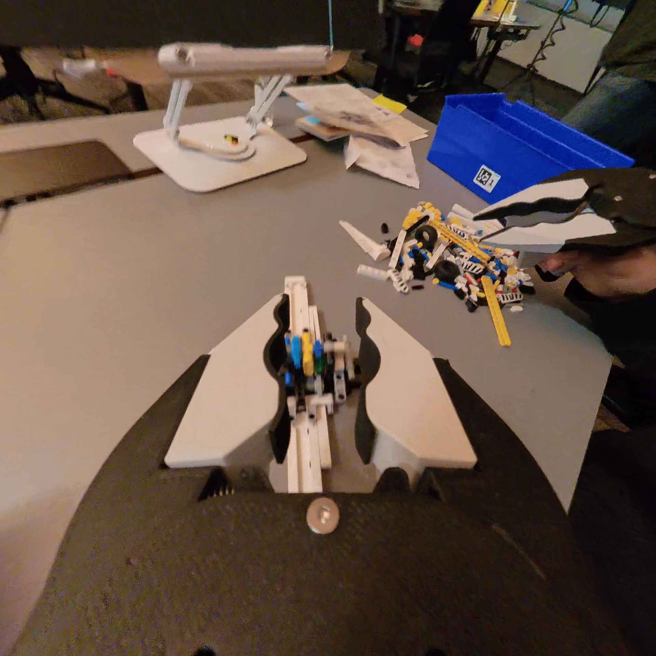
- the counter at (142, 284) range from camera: 0.273 m
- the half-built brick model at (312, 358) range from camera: 0.201 m
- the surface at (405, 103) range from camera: 2.357 m
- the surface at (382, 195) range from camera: 0.455 m
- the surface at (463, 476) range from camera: 0.061 m
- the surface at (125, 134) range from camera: 0.413 m
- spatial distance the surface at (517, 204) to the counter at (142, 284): 0.374 m
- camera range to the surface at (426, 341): 0.302 m
